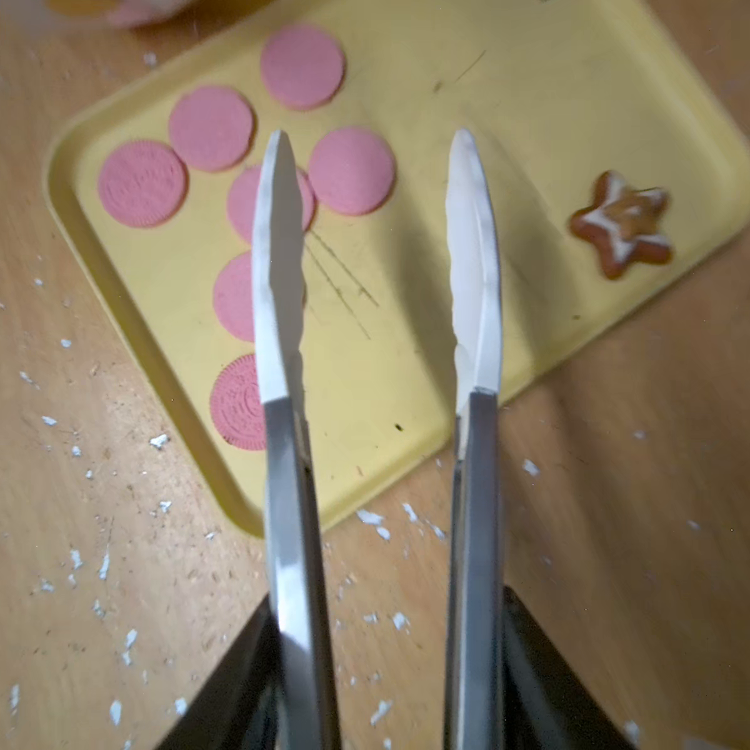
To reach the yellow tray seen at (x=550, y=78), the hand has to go right.
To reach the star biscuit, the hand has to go right.
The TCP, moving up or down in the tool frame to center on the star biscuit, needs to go 5.8 cm up.
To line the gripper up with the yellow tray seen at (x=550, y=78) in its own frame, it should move 8.9 cm right and 11.8 cm up.
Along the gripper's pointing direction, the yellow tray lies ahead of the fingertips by 20.4 cm.
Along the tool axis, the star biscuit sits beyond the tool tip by 14.9 cm.
